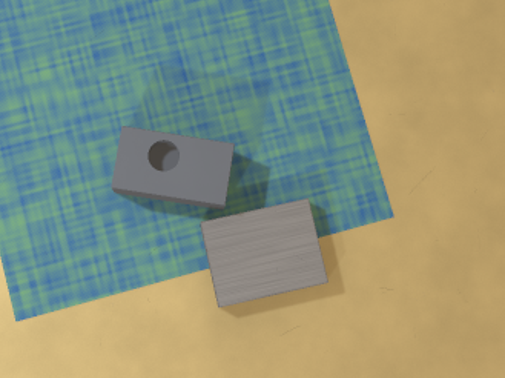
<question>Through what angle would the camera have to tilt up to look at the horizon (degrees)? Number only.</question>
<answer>82</answer>
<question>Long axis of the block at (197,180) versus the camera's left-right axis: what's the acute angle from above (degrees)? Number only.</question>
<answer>8</answer>
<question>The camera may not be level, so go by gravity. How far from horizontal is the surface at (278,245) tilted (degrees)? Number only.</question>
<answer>0</answer>
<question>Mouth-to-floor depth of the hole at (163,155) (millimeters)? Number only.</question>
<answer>12</answer>
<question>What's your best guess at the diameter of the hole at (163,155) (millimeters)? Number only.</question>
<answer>22</answer>
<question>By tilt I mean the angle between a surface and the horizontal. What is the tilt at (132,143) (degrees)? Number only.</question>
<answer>0</answer>
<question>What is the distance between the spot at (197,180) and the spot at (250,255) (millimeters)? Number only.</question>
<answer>67</answer>
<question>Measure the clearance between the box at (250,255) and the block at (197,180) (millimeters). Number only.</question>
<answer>6</answer>
